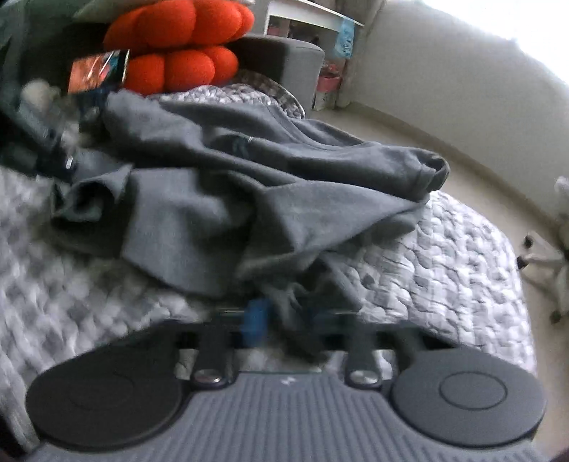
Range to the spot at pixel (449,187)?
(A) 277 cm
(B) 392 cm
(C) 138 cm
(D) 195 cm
(C) 138 cm
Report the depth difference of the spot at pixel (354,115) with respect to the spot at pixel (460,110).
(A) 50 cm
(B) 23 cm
(A) 50 cm
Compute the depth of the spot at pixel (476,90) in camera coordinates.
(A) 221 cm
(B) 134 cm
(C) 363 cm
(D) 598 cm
(B) 134 cm
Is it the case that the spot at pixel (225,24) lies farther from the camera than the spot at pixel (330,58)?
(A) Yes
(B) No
(B) No
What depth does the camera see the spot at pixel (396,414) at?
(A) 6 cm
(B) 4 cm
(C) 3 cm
(B) 4 cm
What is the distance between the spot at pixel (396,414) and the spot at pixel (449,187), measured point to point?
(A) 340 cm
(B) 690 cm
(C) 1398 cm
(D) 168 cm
(D) 168 cm
